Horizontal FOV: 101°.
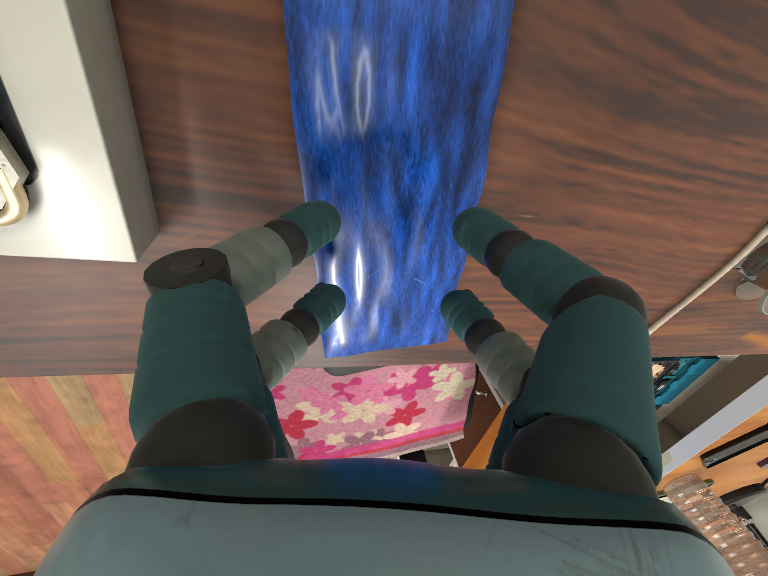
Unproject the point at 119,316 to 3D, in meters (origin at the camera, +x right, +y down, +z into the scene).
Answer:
(-0.125, 0.013, 0.149)

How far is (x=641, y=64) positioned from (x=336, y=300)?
159mm

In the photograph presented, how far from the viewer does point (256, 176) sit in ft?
0.411

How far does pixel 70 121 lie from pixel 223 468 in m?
0.104

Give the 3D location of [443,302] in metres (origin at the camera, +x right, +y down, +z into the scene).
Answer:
(0.025, 0.006, 0.134)

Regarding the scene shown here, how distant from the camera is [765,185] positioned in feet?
0.609

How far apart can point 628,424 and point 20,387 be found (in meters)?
1.655

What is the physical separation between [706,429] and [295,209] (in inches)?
27.50

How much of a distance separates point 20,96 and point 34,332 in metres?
0.117

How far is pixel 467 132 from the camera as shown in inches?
5.09

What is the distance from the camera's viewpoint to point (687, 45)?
0.130m

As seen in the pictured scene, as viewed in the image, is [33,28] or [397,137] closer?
[33,28]

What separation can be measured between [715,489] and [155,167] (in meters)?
1.127

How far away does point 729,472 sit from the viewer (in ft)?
2.070

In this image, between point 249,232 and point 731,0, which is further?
point 731,0

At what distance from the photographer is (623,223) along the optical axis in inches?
7.09

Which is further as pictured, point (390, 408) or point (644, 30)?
point (390, 408)

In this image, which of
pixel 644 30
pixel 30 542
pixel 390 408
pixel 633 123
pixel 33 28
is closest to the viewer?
pixel 33 28

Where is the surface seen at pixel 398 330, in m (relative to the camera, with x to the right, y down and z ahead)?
(0.009, 0.026, 0.190)

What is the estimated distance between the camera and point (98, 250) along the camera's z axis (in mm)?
106

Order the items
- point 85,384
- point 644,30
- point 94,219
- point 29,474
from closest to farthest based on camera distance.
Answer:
1. point 94,219
2. point 644,30
3. point 85,384
4. point 29,474

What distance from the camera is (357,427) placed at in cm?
73.3

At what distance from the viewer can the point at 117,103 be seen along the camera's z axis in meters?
0.095
